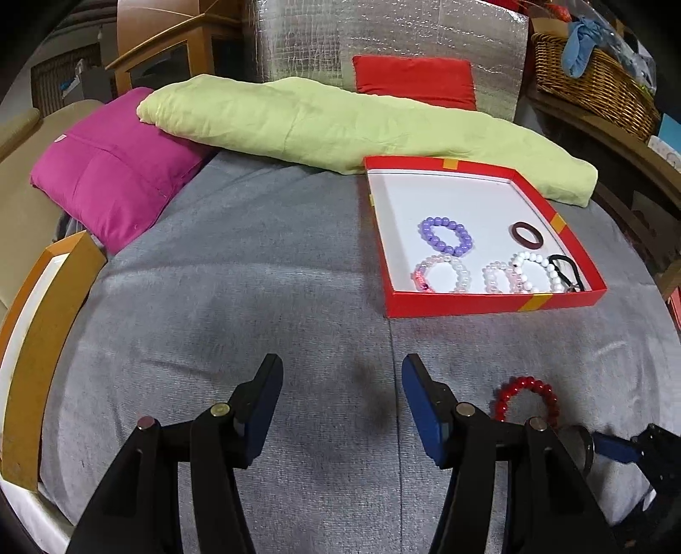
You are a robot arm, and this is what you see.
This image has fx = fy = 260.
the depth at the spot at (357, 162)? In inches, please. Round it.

14 in

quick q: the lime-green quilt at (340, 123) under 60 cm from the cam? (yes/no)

Yes

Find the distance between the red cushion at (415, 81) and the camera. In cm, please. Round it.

61 cm

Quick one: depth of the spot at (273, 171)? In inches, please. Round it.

14 in

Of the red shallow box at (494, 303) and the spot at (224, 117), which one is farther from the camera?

The spot at (224, 117)

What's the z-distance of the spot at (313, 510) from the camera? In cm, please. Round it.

11 cm

